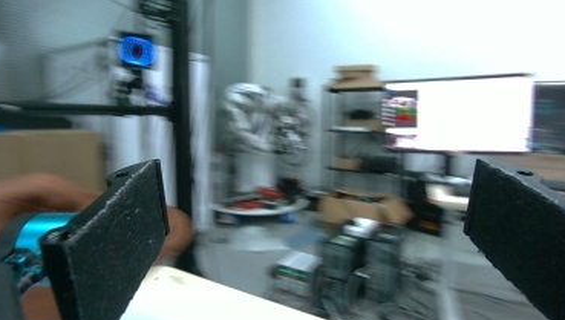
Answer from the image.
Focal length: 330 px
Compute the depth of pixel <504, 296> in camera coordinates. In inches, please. Somewhere near 74.2 inches.
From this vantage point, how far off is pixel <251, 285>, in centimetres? 200.9 centimetres or so.
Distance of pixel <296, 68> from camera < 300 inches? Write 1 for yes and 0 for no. 1
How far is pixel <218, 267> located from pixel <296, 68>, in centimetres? roughly 238.3 centimetres
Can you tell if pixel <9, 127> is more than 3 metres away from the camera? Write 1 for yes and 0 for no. 0
